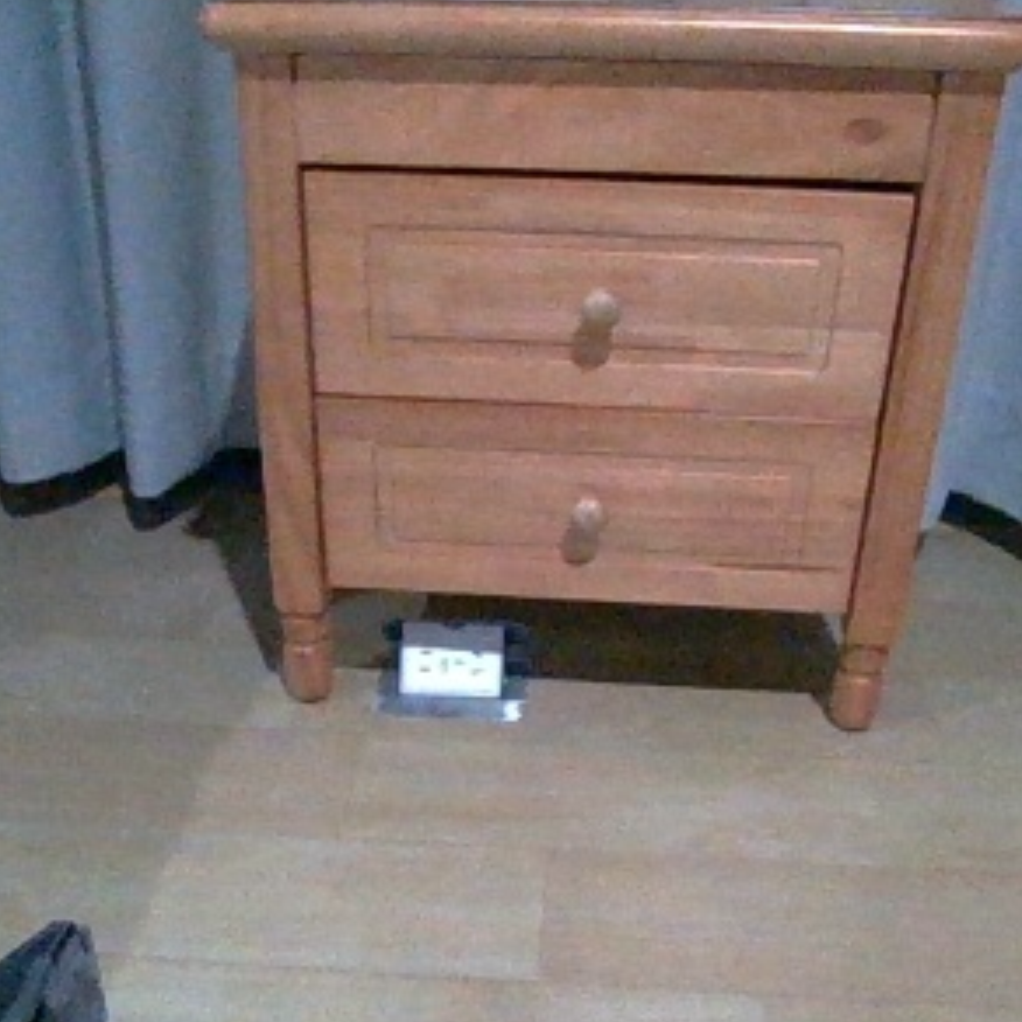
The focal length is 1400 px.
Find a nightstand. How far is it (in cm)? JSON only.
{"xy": [614, 243], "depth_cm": 87.1}
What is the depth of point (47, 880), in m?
0.90
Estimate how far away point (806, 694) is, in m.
1.13
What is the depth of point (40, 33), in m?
1.10
